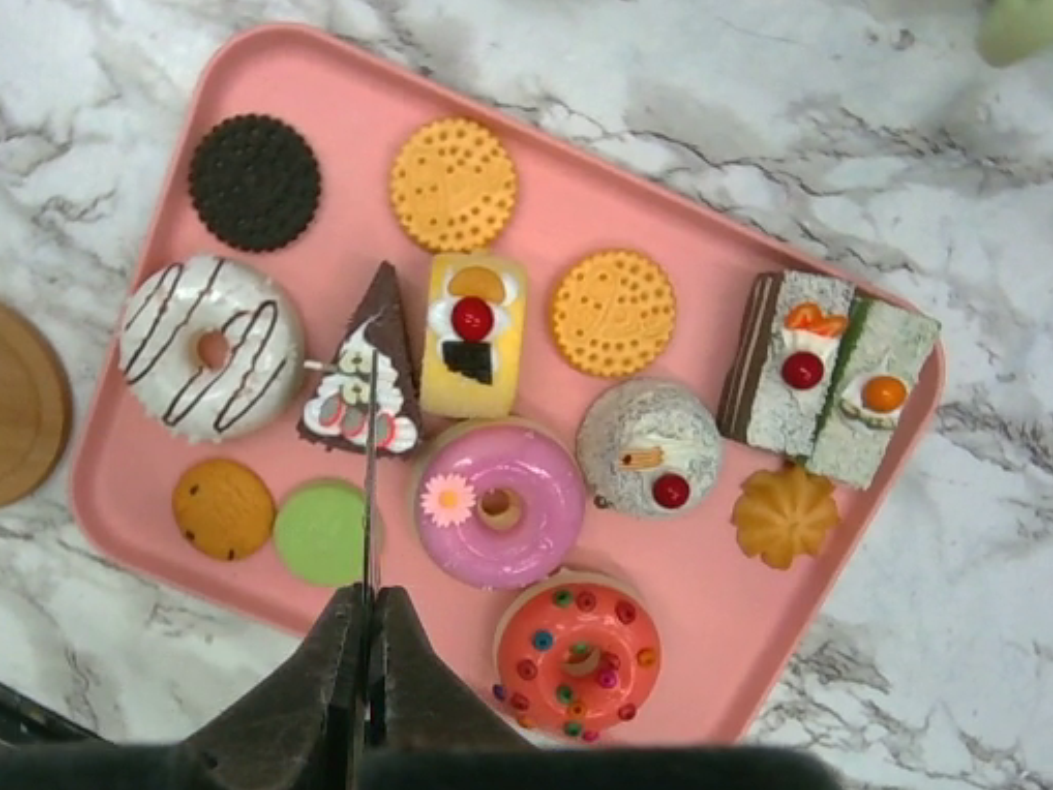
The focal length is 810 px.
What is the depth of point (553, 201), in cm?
30.8
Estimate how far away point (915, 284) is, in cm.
31.7
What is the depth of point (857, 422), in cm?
28.7
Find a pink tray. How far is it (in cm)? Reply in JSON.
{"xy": [731, 617], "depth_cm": 34.8}
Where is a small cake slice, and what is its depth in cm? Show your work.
Location: (888, 344)
Edges: (842, 480), (899, 309)
Apparent span = sqrt((899 - 842)^2 + (480 - 309)^2) = 180 px
Real span: about 6.3 cm
Depth = focal length * real span / apparent span = 810 * 6.3 / 180 = 28.4 cm
